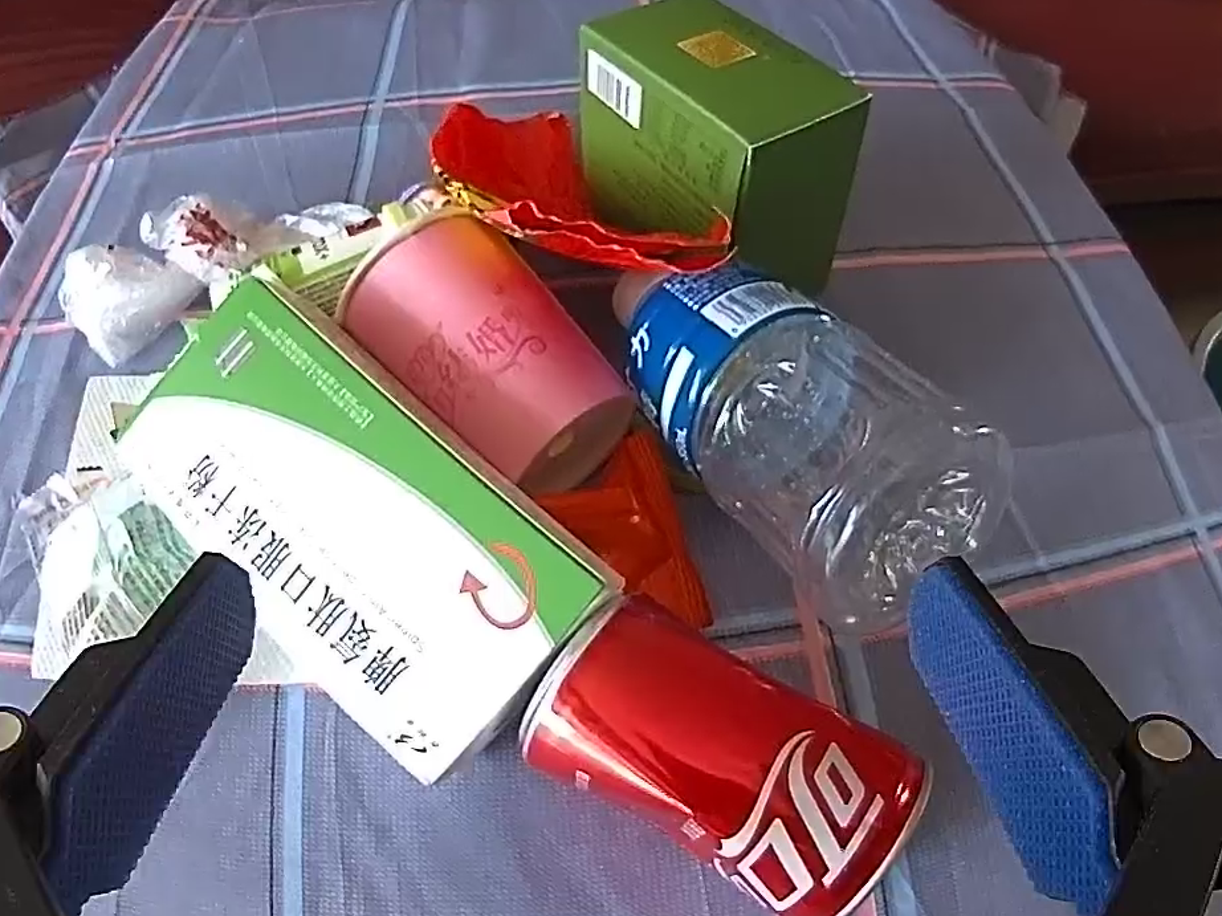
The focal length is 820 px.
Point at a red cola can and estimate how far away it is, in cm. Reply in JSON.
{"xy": [732, 774], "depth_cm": 16.4}
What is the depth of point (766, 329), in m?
0.22
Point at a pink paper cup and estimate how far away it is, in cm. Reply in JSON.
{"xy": [488, 343], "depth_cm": 24.3}
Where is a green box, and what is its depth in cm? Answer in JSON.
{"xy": [717, 135], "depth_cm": 25.3}
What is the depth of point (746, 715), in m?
0.17
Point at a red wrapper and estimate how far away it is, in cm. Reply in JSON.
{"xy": [534, 171], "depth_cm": 36.2}
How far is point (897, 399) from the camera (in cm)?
19.5
